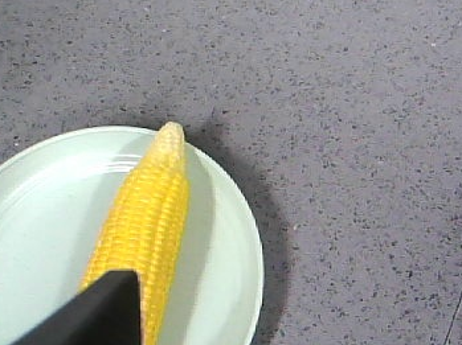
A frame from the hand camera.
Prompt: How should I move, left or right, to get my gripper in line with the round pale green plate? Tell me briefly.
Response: Pretty sure it's left.

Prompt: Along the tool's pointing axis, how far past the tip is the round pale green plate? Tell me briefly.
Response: 10.0 inches.

